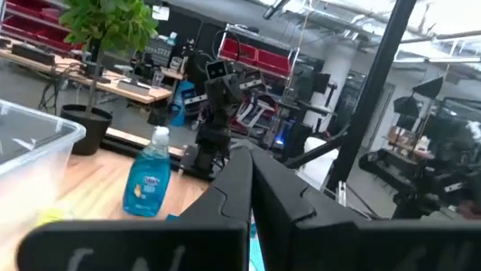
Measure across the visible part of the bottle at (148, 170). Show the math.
True size ~ 6.9 cm
Edge pixels: (131, 166), (169, 176)
Size in the image = sqrt((169 - 131)**2 + (176 - 166)**2) = 39 px
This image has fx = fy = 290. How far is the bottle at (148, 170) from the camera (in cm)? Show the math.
Depth = focal length * true size / size in the image = 290 * 6.9 / 39 = 51.3 cm
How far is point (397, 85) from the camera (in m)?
5.263
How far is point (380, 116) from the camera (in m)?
5.312
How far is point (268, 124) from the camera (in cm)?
445.6
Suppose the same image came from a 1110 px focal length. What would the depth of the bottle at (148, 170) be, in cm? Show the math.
Depth = focal length * true size / size in the image = 1110 * 6.9 / 39 = 196.4 cm
